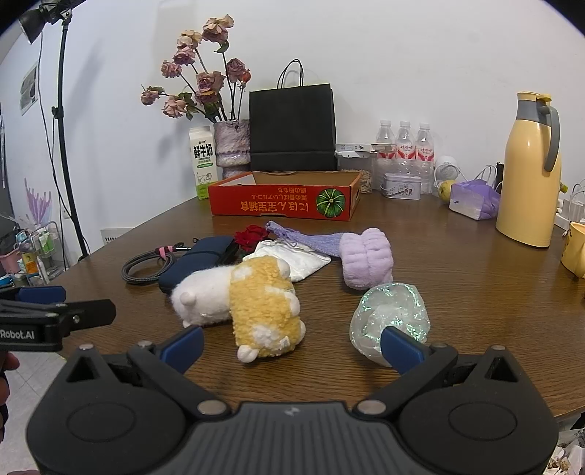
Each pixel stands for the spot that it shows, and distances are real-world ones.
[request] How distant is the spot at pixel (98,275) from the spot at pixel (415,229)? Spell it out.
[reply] five hundred seventy-six millimetres
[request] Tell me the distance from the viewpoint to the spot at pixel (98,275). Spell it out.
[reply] three hundred seventy-two millimetres
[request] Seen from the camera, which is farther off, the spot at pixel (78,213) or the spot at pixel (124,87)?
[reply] the spot at pixel (78,213)
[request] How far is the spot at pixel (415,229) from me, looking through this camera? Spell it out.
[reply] four hundred seventy-seven millimetres
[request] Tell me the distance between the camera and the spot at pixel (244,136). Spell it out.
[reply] seven hundred fifty-four millimetres
